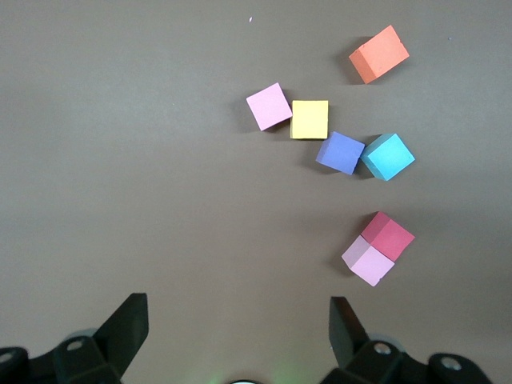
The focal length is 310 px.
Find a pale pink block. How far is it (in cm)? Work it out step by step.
Location: (269, 106)
Opposite edges: (262, 90), (277, 122)
Size in the image = √((277 − 262)² + (122 − 90)²) = 35 px
Physical size ≈ 5.8 cm
Distance = focal length × physical size / size in the image = 310 × 5.8 / 35 = 51.4 cm
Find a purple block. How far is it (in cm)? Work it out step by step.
Location: (340, 152)
Opposite edges: (322, 145), (358, 160)
Size in the image = √((358 − 322)² + (160 − 145)²) = 39 px
Physical size ≈ 6.7 cm
Distance = focal length × physical size / size in the image = 310 × 6.7 / 39 = 53.3 cm
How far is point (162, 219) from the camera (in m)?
0.630
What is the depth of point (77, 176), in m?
0.615
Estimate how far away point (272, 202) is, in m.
0.619
